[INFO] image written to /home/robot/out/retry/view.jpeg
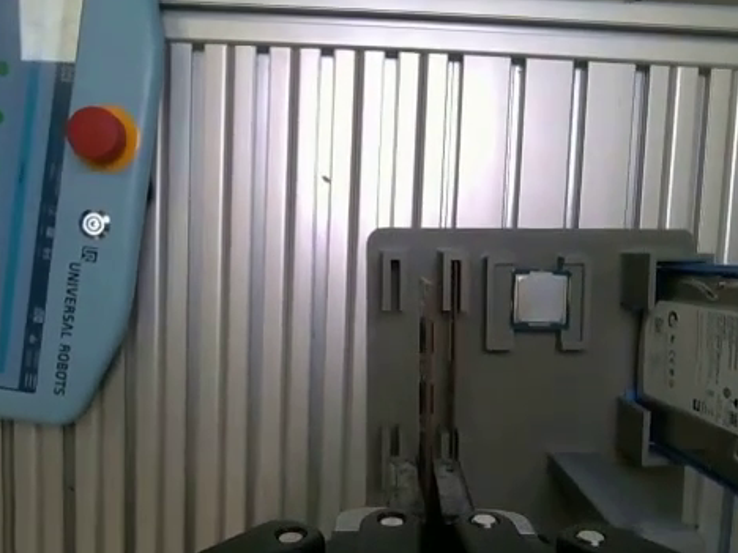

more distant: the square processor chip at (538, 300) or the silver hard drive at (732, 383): the square processor chip
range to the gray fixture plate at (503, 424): 39.1 cm
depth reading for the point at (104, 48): 35.6 cm
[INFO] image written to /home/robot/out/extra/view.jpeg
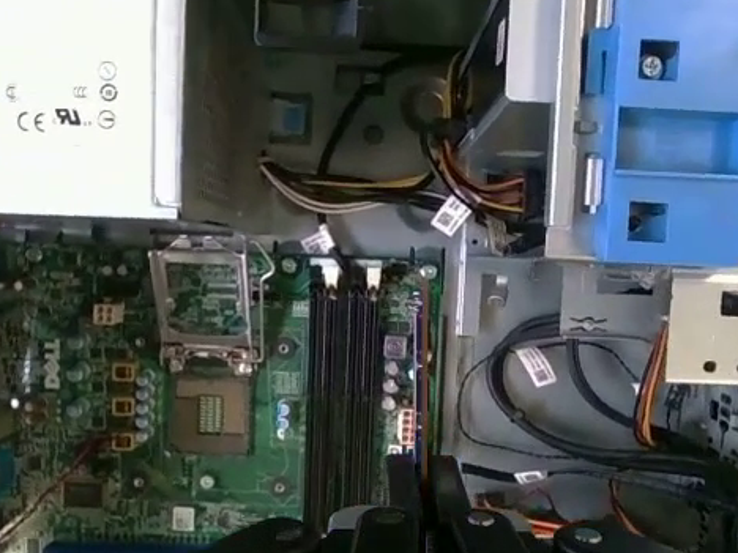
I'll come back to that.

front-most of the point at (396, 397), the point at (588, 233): the point at (588, 233)
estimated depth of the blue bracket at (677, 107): 16.7 cm
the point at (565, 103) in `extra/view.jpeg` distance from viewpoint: 17.2 cm
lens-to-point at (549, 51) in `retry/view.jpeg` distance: 38.9 cm
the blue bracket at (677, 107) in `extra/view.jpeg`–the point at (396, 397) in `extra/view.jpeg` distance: 19.6 cm
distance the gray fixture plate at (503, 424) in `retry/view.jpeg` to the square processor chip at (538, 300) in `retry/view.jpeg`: 8.3 cm
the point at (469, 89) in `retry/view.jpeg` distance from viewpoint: 39.1 cm
